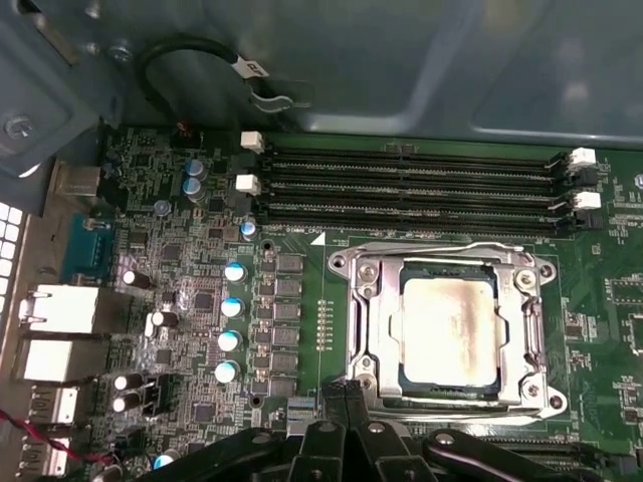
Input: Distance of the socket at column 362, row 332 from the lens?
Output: approx. 6.6in
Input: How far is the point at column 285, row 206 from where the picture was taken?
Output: approx. 7.2in
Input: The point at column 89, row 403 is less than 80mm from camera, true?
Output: no
